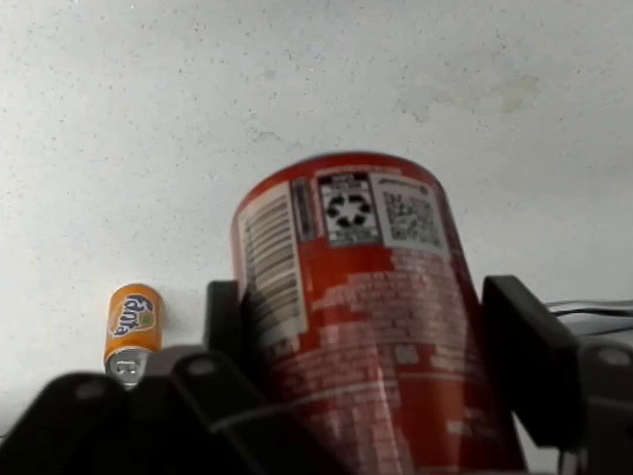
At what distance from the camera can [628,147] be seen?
2.473 ft

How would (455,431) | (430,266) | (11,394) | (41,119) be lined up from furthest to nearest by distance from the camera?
(11,394) > (41,119) > (430,266) > (455,431)

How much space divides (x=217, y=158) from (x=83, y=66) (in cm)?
15.1

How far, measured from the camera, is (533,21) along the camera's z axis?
2.179 feet

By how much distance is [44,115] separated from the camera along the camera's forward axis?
63.2 centimetres

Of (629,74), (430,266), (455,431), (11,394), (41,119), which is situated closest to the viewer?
(455,431)

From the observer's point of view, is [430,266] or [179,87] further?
[179,87]

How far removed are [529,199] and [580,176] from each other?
0.05 m

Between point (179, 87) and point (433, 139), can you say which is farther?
point (433, 139)

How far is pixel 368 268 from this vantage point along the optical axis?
0.484 feet

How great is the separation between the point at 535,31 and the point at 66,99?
428mm

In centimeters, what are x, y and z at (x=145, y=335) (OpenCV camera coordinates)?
(-16.9, 9.7, 68.8)

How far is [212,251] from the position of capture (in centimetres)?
74.3

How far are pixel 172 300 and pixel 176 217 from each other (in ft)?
0.35

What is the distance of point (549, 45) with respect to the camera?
68.0 cm

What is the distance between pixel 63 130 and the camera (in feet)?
2.11

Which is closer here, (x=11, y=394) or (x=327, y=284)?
(x=327, y=284)

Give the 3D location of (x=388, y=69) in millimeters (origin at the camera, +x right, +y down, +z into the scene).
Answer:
(64, -153, 665)

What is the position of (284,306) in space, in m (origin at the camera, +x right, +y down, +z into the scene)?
(-0.007, 0.014, 0.148)

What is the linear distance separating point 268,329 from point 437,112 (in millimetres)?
580

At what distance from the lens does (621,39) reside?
68.8cm

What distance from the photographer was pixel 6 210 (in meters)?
0.68

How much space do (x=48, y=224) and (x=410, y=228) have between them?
610 mm
